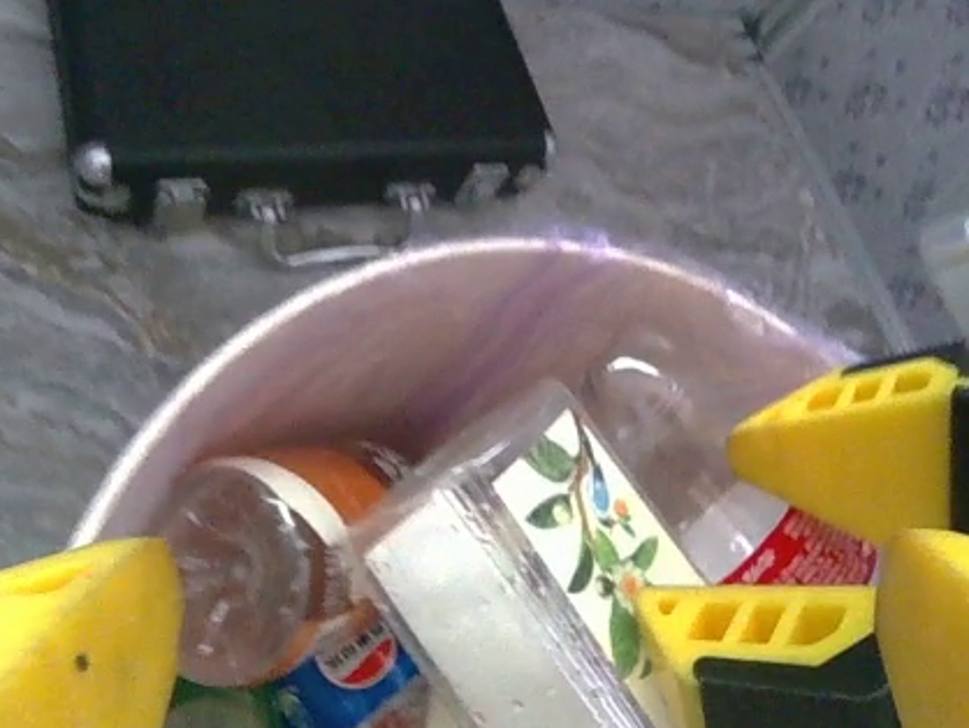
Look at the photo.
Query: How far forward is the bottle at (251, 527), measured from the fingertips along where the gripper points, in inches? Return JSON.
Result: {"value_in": 4.4}
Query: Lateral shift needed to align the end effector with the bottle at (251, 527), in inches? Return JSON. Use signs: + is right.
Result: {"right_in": -2.8}
